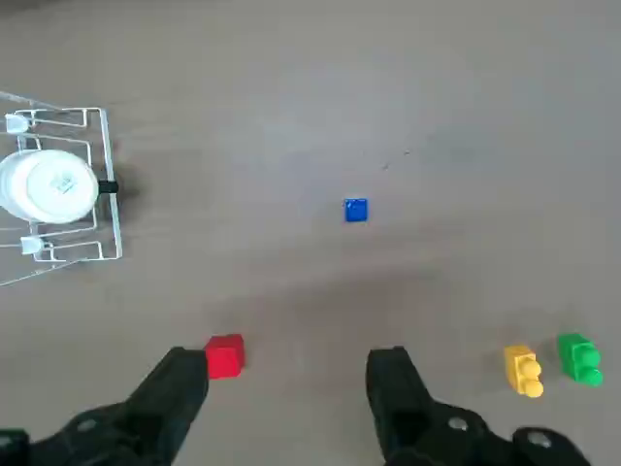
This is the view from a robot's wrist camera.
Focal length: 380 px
### In relation to the blue wooden cube located at x=356, y=210, is the yellow studded block located at x=524, y=371 right or left in the image?
right

### Can you tell me if the yellow studded block located at x=524, y=371 is narrow enough for a gripper that opens to 0.8 inches? True or false?
false

### which way does the blue wooden cube located at x=356, y=210 move in the image to get to the yellow studded block located at x=524, y=371, up or down?
down

### one word, left or right: which side of the red wooden cube located at x=225, y=355 is the yellow studded block located at x=524, y=371 on in the picture?
right

### In the picture, would the green studded block located at x=580, y=359 be moved right or left to get to the red wooden cube located at x=225, y=355?
left

### is the blue wooden cube located at x=356, y=210 down or up from the red wooden cube located at x=225, y=355 in the frame
up

